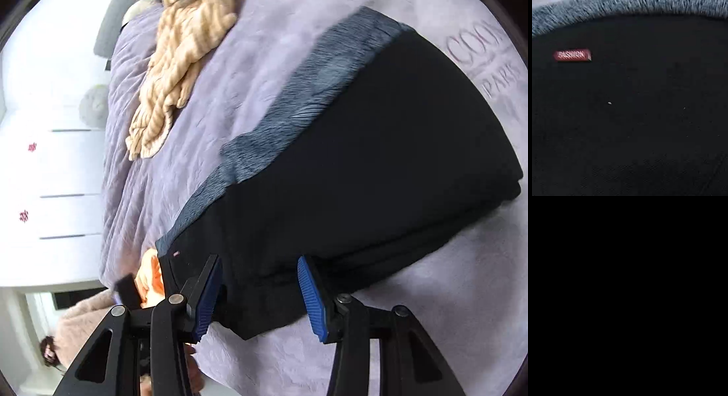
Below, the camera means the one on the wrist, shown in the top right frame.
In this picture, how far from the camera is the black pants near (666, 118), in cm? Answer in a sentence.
The estimated depth of the black pants near (666, 118) from the camera is 10.7 cm.
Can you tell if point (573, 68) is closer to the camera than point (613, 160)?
no
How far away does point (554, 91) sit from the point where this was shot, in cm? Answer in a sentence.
The depth of point (554, 91) is 13.0 cm.
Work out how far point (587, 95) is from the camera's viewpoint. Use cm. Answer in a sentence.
The distance between the camera and point (587, 95) comes out to 12.2 cm.
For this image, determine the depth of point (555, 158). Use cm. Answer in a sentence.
Seen from the camera, point (555, 158) lies at a depth of 11.4 cm.
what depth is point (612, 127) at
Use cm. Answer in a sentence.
In camera coordinates, point (612, 127) has a depth of 11.3 cm.
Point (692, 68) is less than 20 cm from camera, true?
yes
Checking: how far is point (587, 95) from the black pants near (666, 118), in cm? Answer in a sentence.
The Euclidean distance from point (587, 95) to the black pants near (666, 118) measures 4.6 cm.
